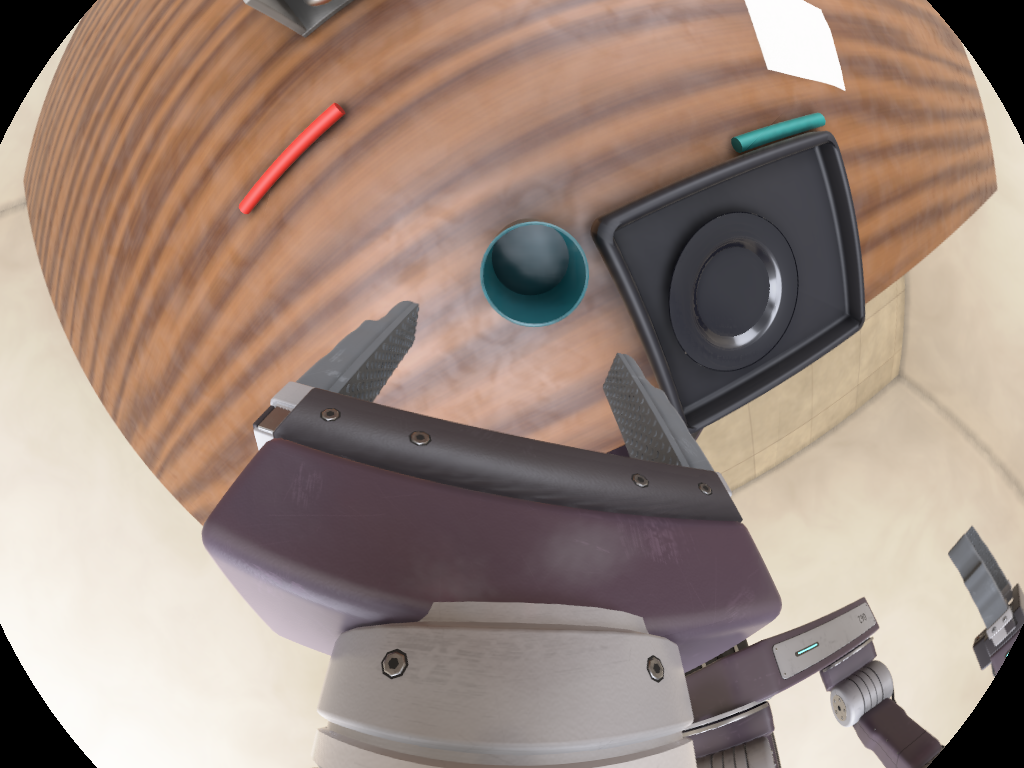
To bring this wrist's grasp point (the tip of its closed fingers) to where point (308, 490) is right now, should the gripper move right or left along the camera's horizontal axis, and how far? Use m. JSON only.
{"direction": "left", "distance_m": 0.036}

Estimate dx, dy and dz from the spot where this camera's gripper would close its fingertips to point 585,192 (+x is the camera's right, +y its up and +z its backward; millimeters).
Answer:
(59, 139, -64)

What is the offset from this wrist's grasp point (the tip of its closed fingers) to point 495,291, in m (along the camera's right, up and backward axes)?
(-0.014, 0.048, -0.062)

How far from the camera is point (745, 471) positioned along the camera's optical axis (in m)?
1.449

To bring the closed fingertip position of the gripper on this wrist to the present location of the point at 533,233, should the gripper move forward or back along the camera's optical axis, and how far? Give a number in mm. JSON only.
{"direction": "forward", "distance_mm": 81}

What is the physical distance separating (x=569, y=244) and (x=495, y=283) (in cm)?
6.6

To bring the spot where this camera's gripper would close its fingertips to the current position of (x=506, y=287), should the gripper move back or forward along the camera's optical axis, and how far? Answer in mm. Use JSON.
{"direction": "forward", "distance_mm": 104}

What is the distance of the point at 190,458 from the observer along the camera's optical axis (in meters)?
0.428

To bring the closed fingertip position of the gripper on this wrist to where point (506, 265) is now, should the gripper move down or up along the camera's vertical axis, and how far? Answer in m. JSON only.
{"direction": "up", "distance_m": 0.081}

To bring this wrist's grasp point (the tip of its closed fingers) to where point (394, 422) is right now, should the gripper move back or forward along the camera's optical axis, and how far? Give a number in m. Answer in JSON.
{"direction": "back", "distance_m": 0.114}

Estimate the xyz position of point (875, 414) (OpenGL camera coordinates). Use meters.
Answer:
(2.088, -0.175, -1.146)

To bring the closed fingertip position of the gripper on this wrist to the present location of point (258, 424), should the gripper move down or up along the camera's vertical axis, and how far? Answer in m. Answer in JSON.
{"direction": "down", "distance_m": 0.031}

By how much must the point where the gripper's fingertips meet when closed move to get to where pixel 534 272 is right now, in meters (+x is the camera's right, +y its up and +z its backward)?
(0.017, 0.075, -0.097)

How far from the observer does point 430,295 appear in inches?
11.65

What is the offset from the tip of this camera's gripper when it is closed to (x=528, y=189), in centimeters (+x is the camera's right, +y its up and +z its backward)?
(1.2, 14.0, -6.5)

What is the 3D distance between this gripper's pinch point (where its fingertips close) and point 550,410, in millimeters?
181

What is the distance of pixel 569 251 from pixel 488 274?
74 millimetres

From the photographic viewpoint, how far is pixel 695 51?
168 millimetres

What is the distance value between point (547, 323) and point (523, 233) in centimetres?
9.6

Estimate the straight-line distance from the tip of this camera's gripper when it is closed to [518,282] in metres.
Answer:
0.123
